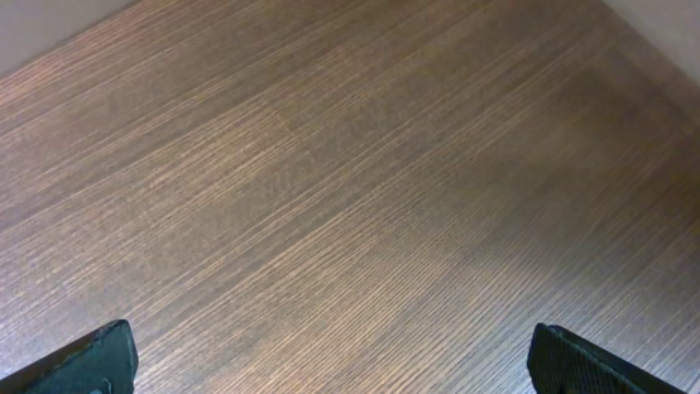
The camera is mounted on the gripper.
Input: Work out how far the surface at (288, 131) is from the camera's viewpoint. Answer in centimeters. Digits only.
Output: 32.6
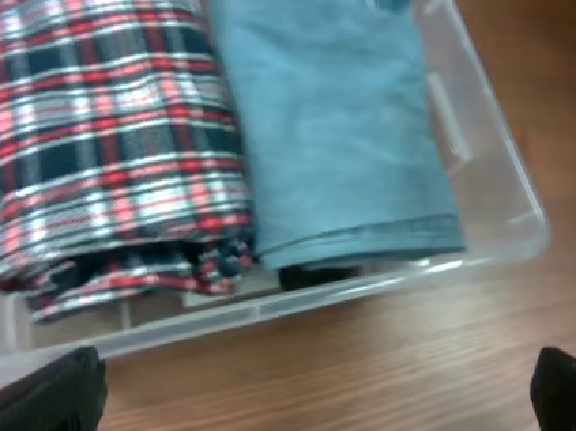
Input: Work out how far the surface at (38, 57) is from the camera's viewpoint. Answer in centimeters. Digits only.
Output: 26.9
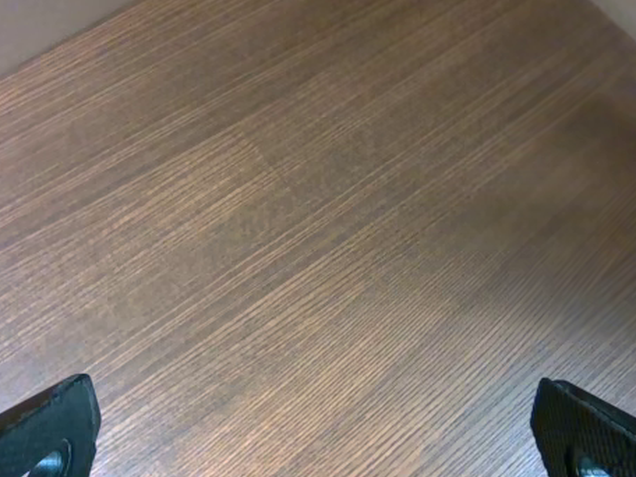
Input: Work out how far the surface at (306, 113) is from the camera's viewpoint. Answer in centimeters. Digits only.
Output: 34.2
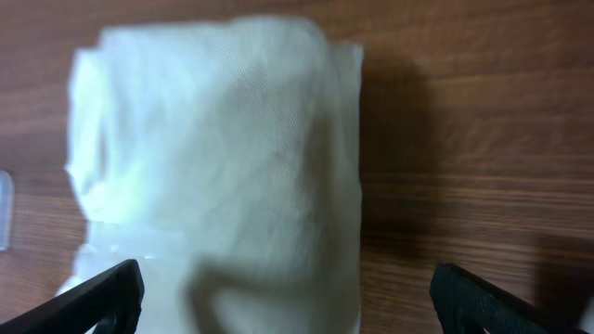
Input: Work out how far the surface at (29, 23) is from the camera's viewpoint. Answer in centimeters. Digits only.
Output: 27.4
